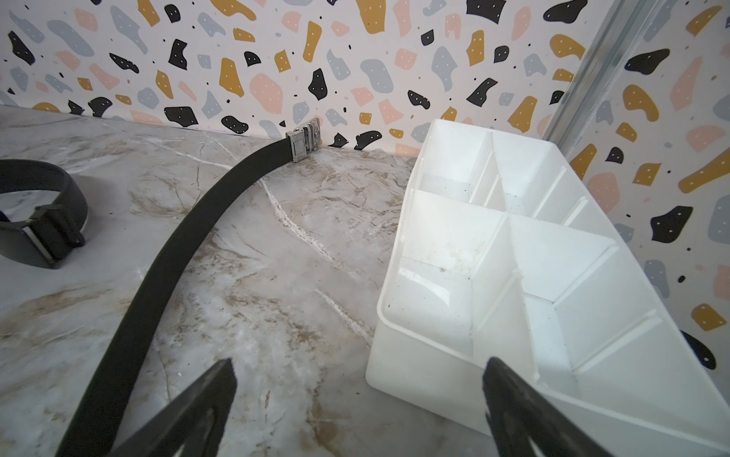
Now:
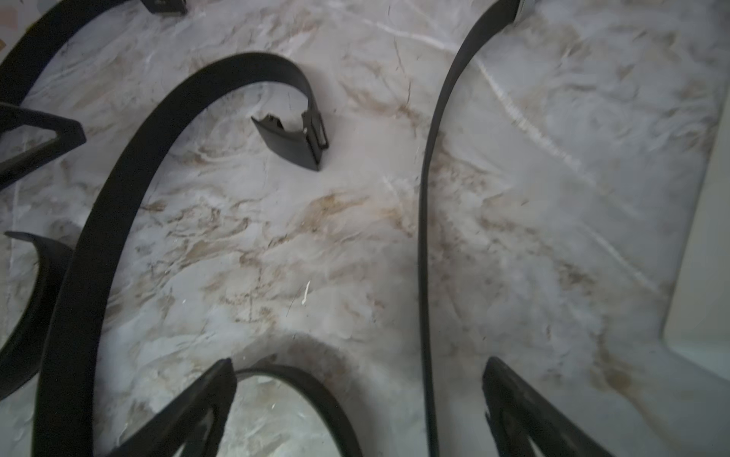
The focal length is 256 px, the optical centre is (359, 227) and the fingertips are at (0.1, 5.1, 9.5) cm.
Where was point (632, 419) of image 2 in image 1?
out of view
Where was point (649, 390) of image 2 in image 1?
[351, 435]
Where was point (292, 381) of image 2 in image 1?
out of view
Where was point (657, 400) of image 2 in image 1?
[357, 444]
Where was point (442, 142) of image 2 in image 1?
[213, 236]
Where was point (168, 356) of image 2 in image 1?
out of view
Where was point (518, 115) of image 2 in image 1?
[283, 215]
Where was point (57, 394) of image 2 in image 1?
out of view
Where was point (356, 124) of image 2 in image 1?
[129, 224]
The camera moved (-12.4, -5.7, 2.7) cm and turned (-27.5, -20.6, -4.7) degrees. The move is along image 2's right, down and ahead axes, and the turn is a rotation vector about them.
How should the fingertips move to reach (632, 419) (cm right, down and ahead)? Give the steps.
Match in image 1: out of view, so can't triangulate
Depth by eye ≈ 15.1 cm
Right of the camera ≈ 16.2 cm
Down from the camera ≈ 10.6 cm
Offset = (right, down, depth) - fingertips = (16.2, 10.6, 15.1) - (0.1, 5.1, 9.5) = (16.1, 5.5, 5.6) cm
Between the fingers? no
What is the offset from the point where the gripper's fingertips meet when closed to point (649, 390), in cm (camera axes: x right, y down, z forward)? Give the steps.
Match in image 1: (351, 435)
Lens distortion: small
Without the rotation = (351, 435) rotated by (27.5, 20.6, 4.7) degrees = (429, 285)
Disparity in x = 429 - 649 = -220 px
Pixels from centre = 429 - 359 = 70 px
Depth = (focal length × move right - pixels from centre × move ahead) / disparity = (256 × (-12.4) - 70 × 2.7) / (-220) = (-3174.4 - 189) / (-220) = -3363.4 / (-220) = 15.3 cm
Right of the camera ≈ 17.5 cm
Down from the camera ≈ 9.1 cm
Offset = (right, down, depth) - fingertips = (17.5, 9.1, 15.3) - (0.1, 5.1, 9.5) = (17.4, 4.0, 5.8) cm
Between the fingers? no
